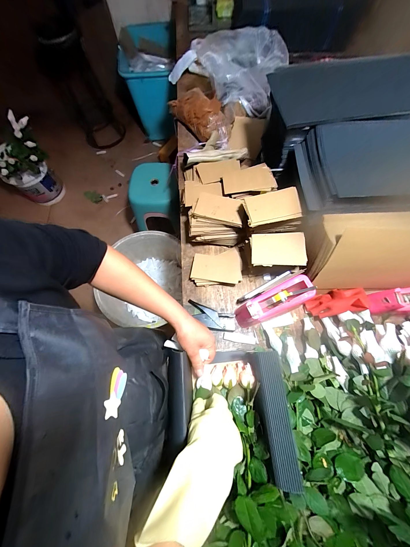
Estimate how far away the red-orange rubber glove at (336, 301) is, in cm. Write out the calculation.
Endpoints: (304, 308), (367, 297)
Real size: about 17.8 cm
Apparent size = sqrt((367 - 304)^2 + (308 - 297)^2) = 64 px
Focal length: about 210 px
Distance from the camera = focal length * real size / apparent size = 210 * 17.8 / 64 = 58.4 cm
